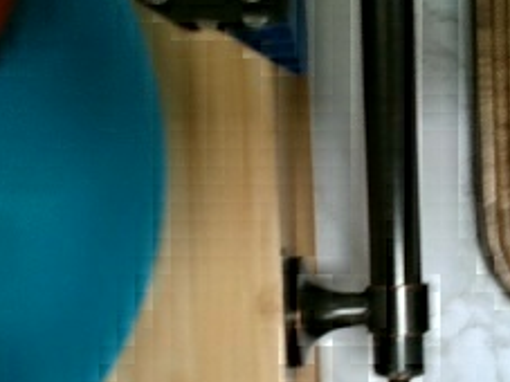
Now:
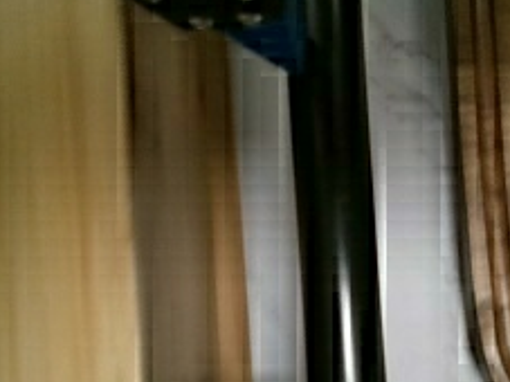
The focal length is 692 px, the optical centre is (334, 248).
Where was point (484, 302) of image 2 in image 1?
[490, 205]
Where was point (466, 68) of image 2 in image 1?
[484, 30]
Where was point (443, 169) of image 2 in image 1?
[464, 108]
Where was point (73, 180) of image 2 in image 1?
[237, 95]
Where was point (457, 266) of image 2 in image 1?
[472, 180]
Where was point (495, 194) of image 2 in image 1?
[503, 126]
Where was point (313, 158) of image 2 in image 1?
[377, 89]
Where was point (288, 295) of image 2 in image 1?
[345, 199]
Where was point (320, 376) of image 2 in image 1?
[377, 234]
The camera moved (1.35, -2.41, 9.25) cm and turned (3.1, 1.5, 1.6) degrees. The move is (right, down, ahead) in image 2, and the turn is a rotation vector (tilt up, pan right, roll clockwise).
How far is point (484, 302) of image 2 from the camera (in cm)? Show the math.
Same point in image 1: (490, 205)
Lens distortion: small
With the camera's turn undone = (490, 205) rotated by (-3.1, -1.5, -1.6) degrees = (470, 239)
Shift in y = 239 - 302 = -63 px
Pixels from centre = 239 - 248 = -9 px
Depth = (focal length * move down - pixels from centre * move ahead) / shift = (692 * (-2.41) - (-9) * 9.25) / (-63) = (-1667.72 - (-83.25)) / (-63) = -1584.47 / (-63) = 25.2 cm
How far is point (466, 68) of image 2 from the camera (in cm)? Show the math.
Same point in image 1: (484, 30)
Lens distortion: small
With the camera's turn undone = (484, 30) rotated by (-3.1, -1.5, -1.6) degrees = (457, 68)
Shift in x = 457 - 466 = -9 px, too small to triangulate
Depth ~ 25.2 cm
